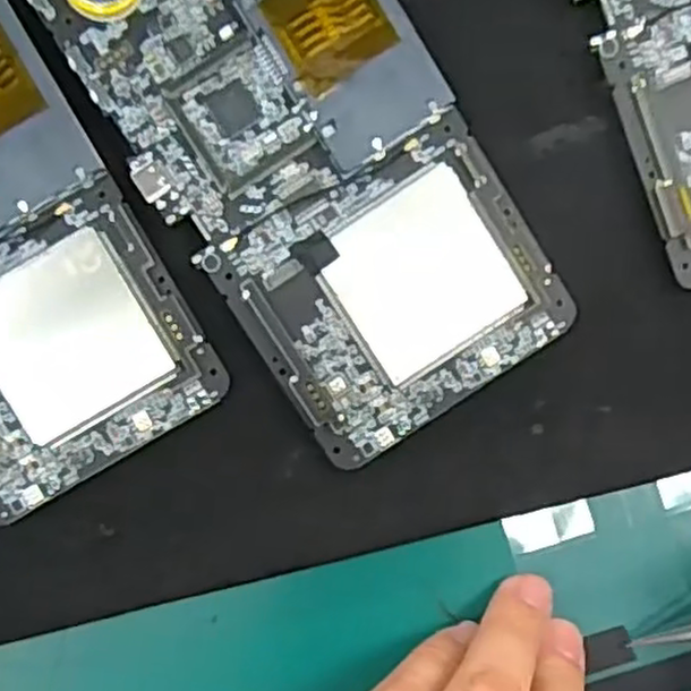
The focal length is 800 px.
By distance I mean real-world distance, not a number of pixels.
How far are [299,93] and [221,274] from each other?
4.7 centimetres

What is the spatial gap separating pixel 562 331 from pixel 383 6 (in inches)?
3.50

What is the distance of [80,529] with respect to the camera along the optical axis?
0.659ft

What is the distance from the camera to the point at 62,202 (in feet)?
0.661

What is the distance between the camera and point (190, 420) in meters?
0.204

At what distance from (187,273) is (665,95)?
0.126m

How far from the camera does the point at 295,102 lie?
0.208 meters

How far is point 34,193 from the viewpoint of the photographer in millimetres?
200

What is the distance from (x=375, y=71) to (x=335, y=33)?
0.044 ft

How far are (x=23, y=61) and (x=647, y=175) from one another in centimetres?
15.4

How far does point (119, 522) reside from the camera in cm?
20.2

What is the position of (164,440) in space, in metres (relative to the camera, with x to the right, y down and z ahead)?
(-0.047, 0.025, 0.203)

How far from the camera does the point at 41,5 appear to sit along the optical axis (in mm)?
203

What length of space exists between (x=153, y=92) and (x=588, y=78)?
108 millimetres

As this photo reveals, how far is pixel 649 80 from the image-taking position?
0.215 metres

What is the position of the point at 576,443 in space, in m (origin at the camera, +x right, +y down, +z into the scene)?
(0.060, 0.027, 0.210)

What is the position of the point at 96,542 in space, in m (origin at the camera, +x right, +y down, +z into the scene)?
(-0.065, 0.052, 0.201)

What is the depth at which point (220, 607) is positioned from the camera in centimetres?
20.8
